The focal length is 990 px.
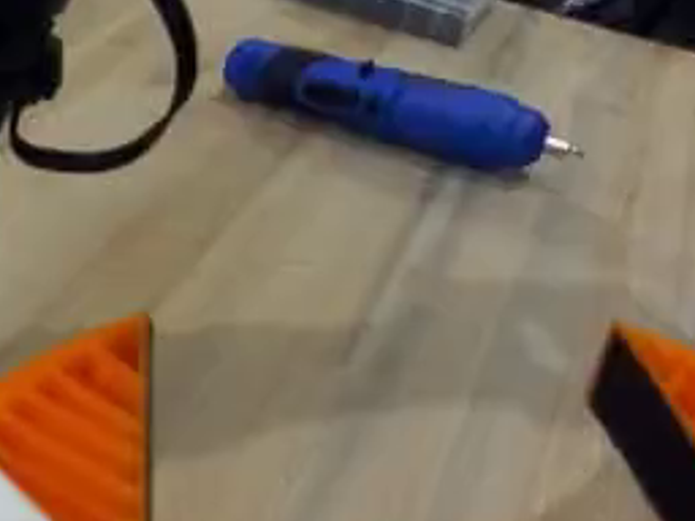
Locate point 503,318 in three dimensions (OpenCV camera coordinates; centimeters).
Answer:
(7.6, 3.0, 52.3)

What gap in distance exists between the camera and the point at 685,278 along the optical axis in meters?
0.601

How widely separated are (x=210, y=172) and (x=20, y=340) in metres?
0.194

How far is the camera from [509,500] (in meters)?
0.414

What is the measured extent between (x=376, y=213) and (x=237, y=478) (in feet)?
0.772

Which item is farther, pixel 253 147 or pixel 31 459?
pixel 253 147

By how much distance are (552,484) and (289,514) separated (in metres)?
0.118

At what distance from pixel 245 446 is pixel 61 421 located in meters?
0.277

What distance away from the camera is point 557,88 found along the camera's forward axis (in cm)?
80.2

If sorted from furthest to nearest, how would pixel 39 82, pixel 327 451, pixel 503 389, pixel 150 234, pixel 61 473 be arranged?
pixel 150 234 > pixel 503 389 > pixel 327 451 > pixel 39 82 > pixel 61 473

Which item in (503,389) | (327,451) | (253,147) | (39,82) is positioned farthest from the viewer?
(253,147)

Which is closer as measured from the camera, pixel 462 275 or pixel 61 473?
pixel 61 473

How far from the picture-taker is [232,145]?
609 millimetres

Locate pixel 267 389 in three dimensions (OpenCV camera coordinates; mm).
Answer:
(-35, 56, 431)

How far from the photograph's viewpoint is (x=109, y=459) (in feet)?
0.407

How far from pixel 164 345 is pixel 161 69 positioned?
29.9cm

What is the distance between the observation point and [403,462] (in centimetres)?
41.6

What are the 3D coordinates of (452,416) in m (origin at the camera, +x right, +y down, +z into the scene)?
(0.044, 0.069, 0.449)

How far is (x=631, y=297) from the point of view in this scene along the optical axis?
57.0cm

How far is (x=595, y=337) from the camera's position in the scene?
20.81 inches

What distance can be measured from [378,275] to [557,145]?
0.706 ft

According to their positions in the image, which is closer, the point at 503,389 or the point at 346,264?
the point at 503,389

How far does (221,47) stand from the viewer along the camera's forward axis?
73.1 cm
